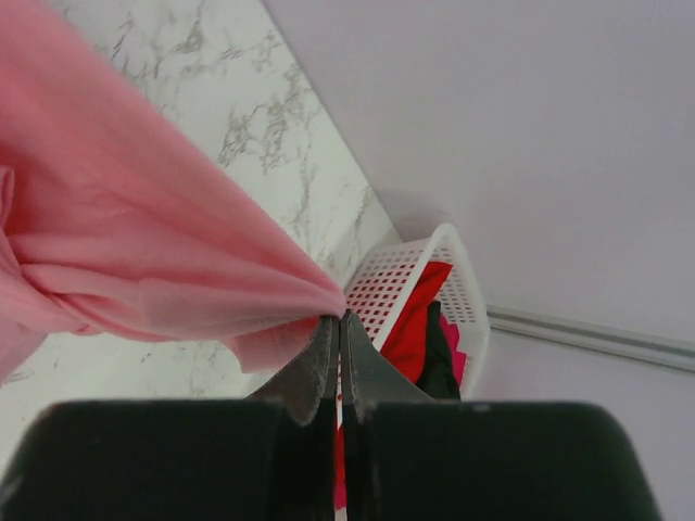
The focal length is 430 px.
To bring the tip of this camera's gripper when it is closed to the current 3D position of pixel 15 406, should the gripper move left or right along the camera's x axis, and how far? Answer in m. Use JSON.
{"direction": "left", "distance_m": 0.211}

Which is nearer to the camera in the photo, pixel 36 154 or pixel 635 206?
pixel 36 154

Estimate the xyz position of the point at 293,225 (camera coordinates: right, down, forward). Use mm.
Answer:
(-53, -37, 438)

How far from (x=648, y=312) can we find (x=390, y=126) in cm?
35.3

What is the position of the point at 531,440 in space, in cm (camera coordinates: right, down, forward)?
(1.4, 1.4, 3.2)

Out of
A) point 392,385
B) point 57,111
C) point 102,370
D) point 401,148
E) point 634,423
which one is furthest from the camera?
point 634,423

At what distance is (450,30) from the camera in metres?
0.320

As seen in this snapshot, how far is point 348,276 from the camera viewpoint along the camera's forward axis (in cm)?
51.5

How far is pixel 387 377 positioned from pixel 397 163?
0.409 m

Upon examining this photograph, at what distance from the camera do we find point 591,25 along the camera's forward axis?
0.272 m

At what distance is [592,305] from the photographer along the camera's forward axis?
1.671 ft

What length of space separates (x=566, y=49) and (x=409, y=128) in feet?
0.519

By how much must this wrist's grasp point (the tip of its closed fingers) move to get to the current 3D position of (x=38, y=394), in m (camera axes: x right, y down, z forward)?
(-0.203, 0.068, 0.131)

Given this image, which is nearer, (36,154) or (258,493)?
(258,493)

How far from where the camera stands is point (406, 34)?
0.340 m

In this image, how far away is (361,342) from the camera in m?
0.111

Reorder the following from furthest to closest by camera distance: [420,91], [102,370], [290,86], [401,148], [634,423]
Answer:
[634,423] → [401,148] → [290,86] → [420,91] → [102,370]

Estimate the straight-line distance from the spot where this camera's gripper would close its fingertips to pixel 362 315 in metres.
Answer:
0.301

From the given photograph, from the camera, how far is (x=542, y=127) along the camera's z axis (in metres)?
0.349

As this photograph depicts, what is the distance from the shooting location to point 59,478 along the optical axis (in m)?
0.030

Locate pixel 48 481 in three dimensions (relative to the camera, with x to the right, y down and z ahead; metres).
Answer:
(-0.021, 0.016, 0.030)

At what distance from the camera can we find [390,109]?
412 mm

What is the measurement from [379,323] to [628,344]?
33.0cm

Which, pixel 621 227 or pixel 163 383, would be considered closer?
pixel 163 383

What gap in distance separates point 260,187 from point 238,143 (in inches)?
1.76

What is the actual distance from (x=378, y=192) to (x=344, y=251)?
89 mm

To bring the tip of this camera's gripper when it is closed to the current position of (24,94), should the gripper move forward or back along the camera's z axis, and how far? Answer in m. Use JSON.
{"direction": "forward", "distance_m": 0.026}
